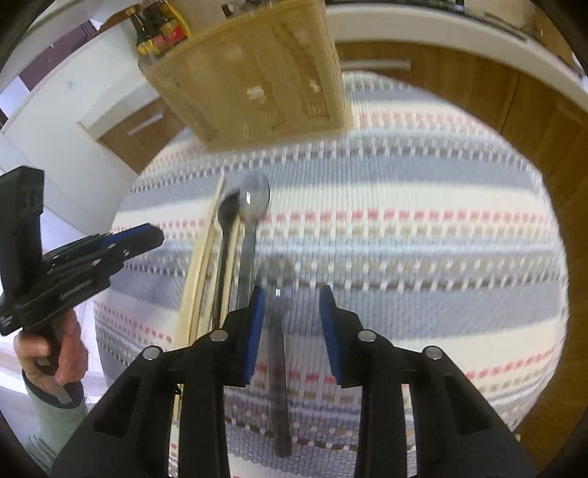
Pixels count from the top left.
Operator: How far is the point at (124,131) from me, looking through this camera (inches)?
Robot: ~16.2 in.
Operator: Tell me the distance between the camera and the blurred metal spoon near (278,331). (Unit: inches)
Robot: ~6.2 in.
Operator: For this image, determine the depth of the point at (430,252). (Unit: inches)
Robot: ~5.7 in.
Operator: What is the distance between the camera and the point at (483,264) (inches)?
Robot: ~5.0 in.
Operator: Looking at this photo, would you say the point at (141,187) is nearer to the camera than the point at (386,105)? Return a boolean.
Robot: False
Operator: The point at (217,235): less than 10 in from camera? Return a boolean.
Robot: True
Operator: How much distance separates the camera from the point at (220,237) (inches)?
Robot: ~8.2 in.
